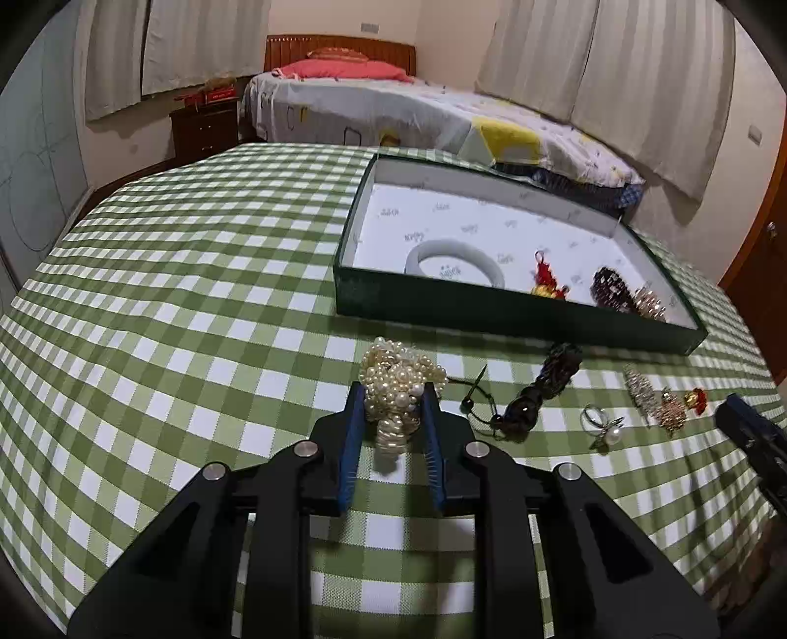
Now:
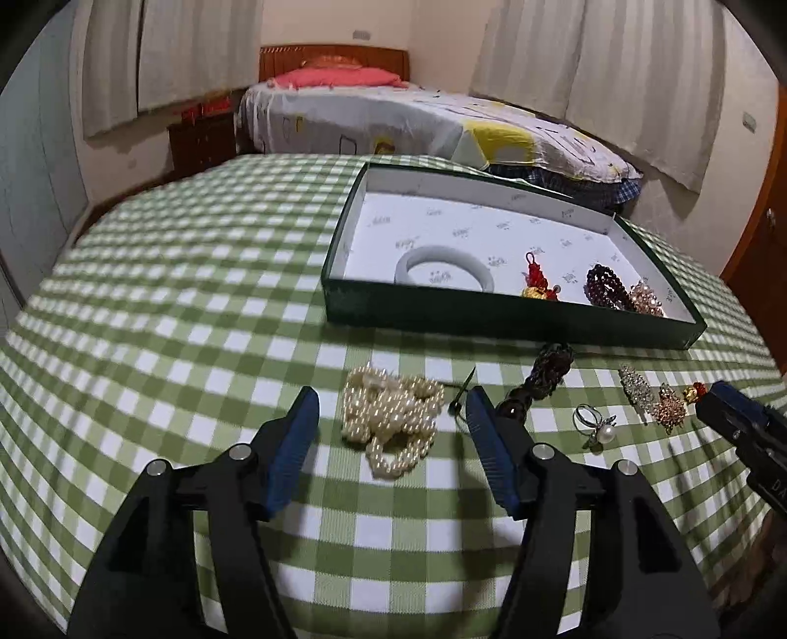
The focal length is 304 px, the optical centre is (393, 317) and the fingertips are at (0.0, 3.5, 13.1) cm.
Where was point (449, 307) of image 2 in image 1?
[460, 302]
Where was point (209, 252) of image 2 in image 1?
[213, 238]
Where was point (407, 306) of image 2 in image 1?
[418, 300]
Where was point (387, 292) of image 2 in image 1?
[399, 284]
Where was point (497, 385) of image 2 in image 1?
[508, 383]
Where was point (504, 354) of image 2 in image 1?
[514, 352]
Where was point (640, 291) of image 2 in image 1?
[644, 296]
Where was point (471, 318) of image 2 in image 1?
[482, 314]
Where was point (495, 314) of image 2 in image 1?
[505, 311]
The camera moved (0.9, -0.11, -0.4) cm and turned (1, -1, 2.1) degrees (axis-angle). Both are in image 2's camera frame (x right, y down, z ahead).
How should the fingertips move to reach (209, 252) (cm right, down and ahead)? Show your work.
Match in image 1: (213, 238)
Lens distortion: too large to triangulate
Estimated depth ≈ 22.0 cm
Right of the camera ≈ -15.6 cm
Down from the camera ≈ -5.5 cm
Offset = (right, down, depth) - fingertips = (-15.6, -5.5, 22.0) - (0.0, 3.5, 13.1) = (-15.6, -9.0, 8.9) cm
Between the fingers? no
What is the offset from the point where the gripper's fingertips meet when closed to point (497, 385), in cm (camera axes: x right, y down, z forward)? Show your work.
Match in image 1: (508, 383)
Lens distortion: too large to triangulate
Estimated depth ≈ 15.6 cm
Right of the camera ≈ 5.7 cm
Down from the camera ≈ 3.7 cm
Offset = (right, down, depth) - fingertips = (5.7, 3.7, 15.6) - (0.0, 3.5, 13.1) = (5.7, 0.2, 2.5) cm
Between the fingers? no
